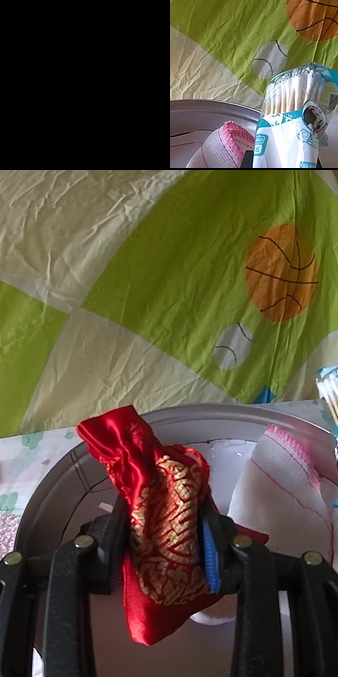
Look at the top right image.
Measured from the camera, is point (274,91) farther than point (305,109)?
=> yes
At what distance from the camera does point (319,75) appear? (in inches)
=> ~4.6 inches
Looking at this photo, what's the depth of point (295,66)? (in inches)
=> ~13.6 inches
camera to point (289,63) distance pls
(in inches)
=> ~13.6 inches
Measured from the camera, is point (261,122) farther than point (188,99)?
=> no
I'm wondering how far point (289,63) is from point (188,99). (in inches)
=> ~7.2 inches
